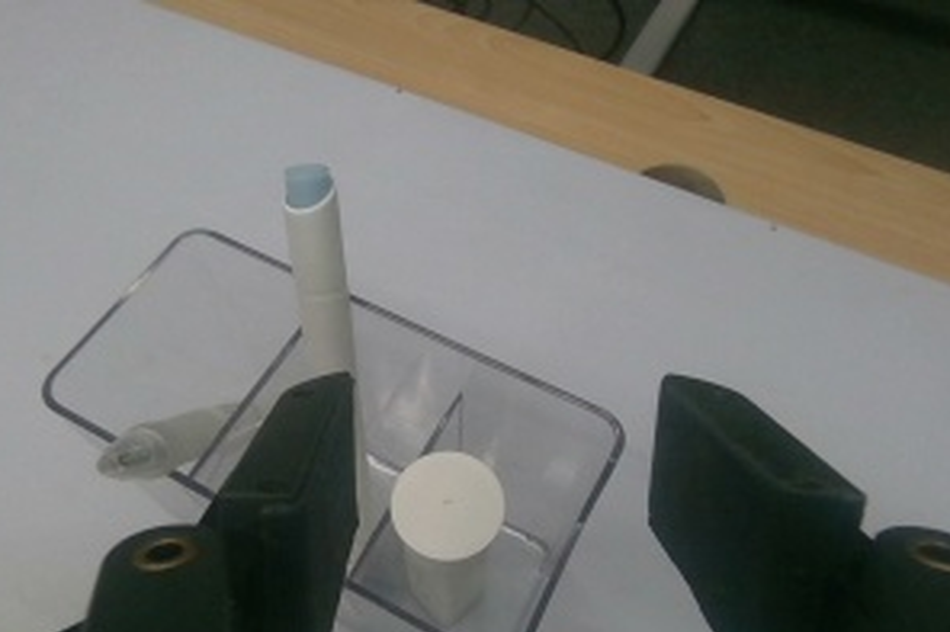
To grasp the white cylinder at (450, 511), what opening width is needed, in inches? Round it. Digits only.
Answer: 1
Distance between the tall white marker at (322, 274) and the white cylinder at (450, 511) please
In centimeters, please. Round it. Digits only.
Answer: 6
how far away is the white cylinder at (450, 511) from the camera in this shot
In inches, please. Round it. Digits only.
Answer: 6
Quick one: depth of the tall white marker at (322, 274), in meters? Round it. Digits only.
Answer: 0.16
